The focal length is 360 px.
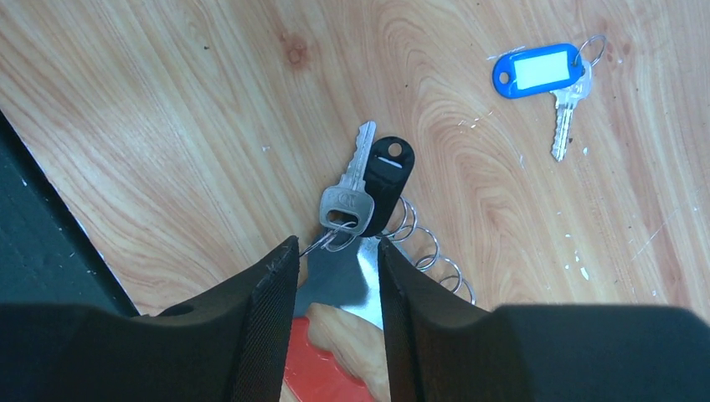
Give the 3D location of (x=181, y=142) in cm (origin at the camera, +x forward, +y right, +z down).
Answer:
(15.4, -7.3, -2.4)

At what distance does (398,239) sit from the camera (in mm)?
180

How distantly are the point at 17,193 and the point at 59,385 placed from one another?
15.8 centimetres

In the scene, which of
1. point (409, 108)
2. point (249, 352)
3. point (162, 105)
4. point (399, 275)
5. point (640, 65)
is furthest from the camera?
point (640, 65)

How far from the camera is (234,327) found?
0.218 feet

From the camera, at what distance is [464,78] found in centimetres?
17.6

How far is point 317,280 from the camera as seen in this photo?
0.17 metres

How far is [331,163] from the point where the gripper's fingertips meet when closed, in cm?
4.1

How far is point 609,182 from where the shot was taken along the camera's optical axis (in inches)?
7.93

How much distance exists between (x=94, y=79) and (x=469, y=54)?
166 millimetres

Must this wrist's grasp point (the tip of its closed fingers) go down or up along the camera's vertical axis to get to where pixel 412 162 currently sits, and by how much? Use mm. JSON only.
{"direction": "up", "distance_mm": 37}

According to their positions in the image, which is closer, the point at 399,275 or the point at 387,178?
the point at 399,275

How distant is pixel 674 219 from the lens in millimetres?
214

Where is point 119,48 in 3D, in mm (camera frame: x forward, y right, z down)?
(145, -95, -61)

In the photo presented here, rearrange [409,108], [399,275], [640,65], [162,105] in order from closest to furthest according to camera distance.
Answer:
[399,275] → [162,105] → [409,108] → [640,65]

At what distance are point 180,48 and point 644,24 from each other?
0.24m

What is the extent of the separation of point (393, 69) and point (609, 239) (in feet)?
0.52

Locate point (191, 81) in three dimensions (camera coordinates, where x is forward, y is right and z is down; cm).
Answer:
(15.2, -6.8, -5.0)

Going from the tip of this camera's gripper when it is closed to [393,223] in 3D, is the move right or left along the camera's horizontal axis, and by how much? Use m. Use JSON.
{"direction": "right", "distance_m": 0.027}

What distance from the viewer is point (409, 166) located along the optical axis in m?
0.17

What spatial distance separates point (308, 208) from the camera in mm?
169

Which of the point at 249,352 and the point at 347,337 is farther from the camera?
the point at 347,337

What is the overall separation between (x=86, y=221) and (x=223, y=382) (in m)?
0.13

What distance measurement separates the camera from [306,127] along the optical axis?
164mm

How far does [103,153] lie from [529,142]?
20.1cm

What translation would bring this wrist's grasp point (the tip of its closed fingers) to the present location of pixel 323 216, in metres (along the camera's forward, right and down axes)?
(0.015, -0.007, -0.012)
